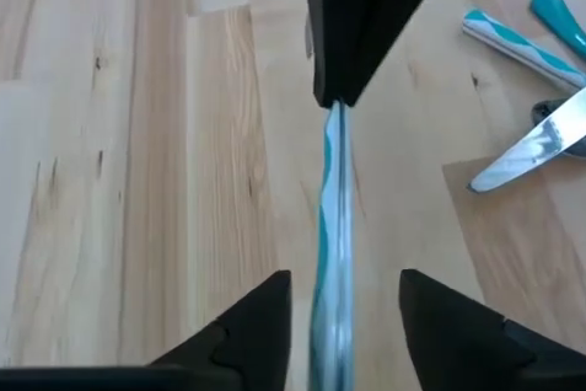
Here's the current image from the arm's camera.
What's the straight-line gap from fingertip to the teal-handled utensil located at [574, 37]? [inches] Leave out the unit.

8.6

